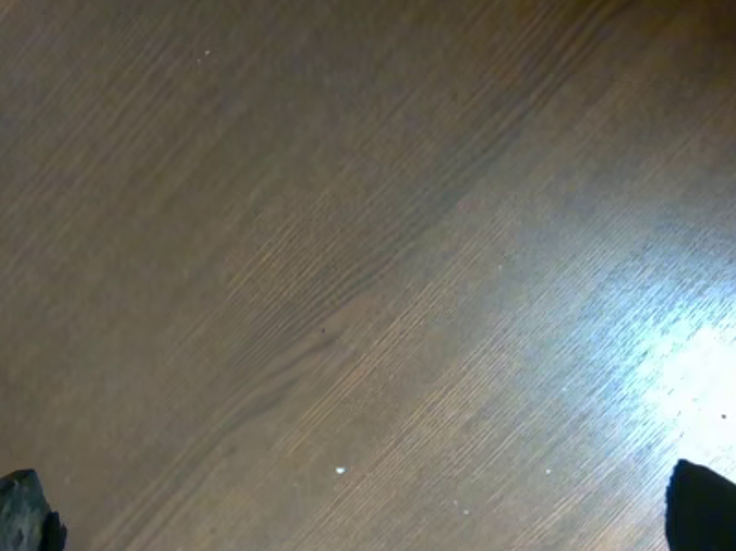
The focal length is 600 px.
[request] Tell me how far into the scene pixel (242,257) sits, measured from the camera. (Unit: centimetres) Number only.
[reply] 36.1
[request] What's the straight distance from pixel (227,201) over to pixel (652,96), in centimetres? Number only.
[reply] 26.1
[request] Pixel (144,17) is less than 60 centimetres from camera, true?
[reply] Yes
